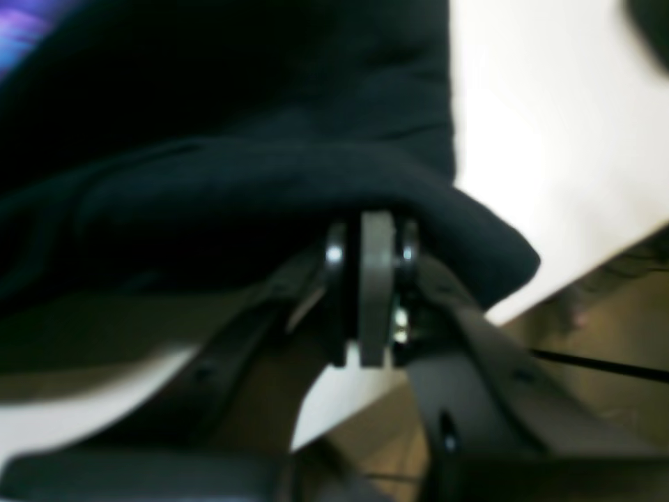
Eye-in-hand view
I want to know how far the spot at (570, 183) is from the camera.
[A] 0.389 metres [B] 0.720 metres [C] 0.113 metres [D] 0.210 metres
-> D
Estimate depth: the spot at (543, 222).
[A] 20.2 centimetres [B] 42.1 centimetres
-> A
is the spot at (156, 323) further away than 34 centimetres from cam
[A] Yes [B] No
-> B
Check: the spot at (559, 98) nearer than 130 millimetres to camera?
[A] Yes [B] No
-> B
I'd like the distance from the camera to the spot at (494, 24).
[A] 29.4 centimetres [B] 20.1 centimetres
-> B
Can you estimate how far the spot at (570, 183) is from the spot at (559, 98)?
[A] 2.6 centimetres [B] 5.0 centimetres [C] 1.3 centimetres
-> B
